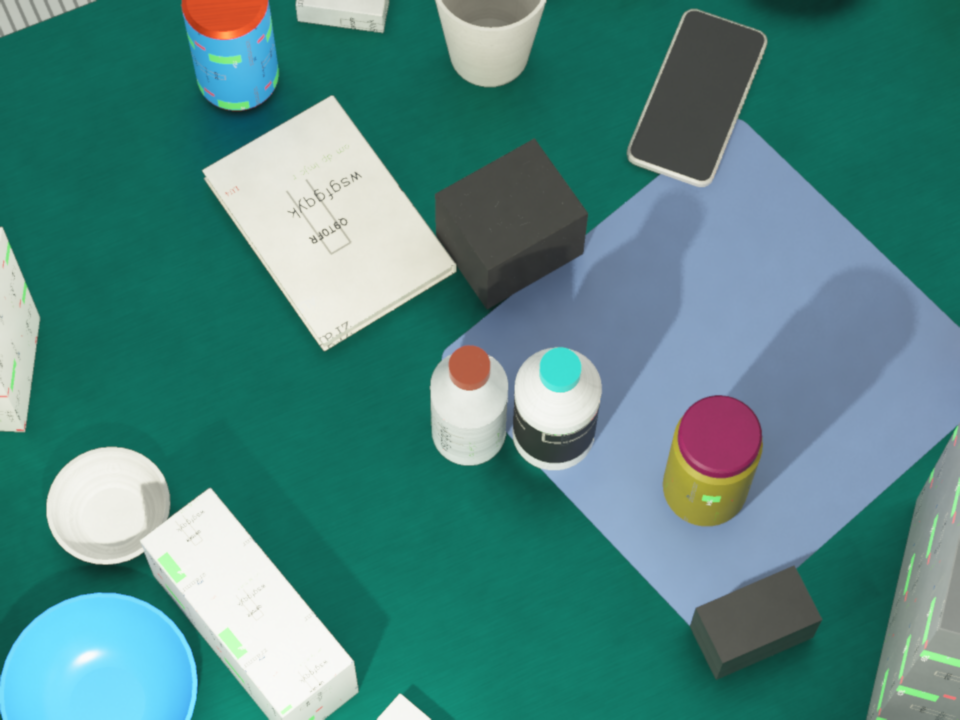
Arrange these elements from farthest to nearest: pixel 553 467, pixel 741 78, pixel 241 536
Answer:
pixel 741 78, pixel 553 467, pixel 241 536

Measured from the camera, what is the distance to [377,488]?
178.9cm

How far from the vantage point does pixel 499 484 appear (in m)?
1.791

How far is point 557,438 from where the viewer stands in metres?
1.731

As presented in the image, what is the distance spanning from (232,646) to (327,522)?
0.523ft

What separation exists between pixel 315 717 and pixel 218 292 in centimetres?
35.4

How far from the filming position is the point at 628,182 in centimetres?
188.8

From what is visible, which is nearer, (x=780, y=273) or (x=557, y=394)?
(x=557, y=394)

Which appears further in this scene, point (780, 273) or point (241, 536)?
point (780, 273)

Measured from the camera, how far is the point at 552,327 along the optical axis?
1840mm

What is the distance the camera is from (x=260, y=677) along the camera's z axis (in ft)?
5.393

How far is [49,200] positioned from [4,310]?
19.1 cm

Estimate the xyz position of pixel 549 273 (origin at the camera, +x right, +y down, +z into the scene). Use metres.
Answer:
(0.054, -0.068, 1.856)

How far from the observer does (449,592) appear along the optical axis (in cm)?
175.9

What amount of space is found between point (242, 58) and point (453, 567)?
426mm

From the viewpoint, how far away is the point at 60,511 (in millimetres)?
1760

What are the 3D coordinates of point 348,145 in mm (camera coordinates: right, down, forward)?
(-104, -170, 1882)
